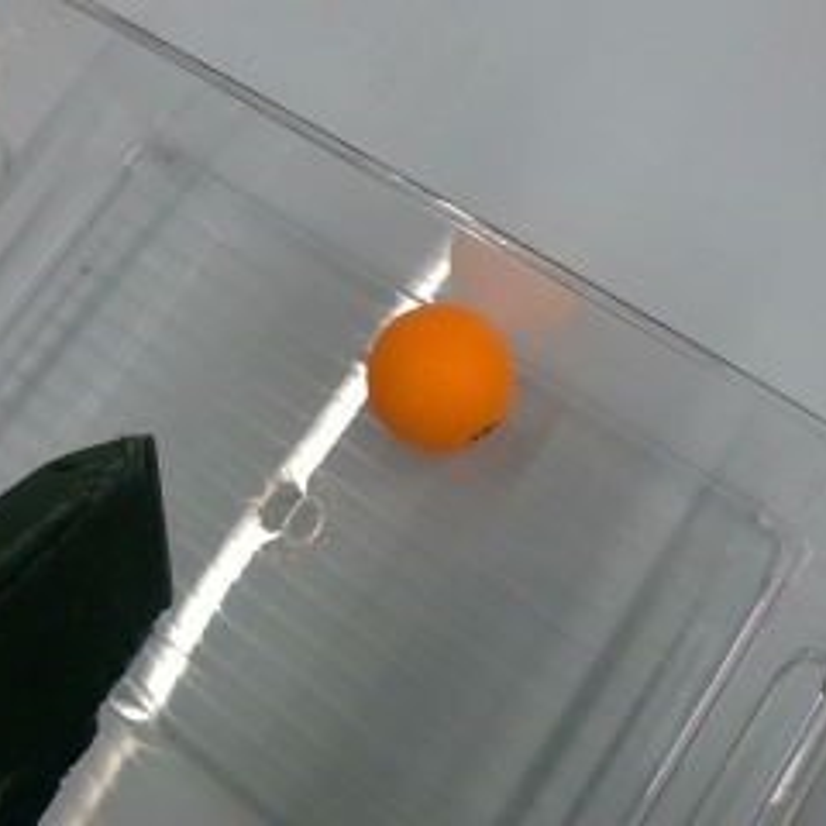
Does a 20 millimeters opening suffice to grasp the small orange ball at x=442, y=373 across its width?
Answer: No.
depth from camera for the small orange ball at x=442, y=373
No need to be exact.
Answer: 19 centimeters.
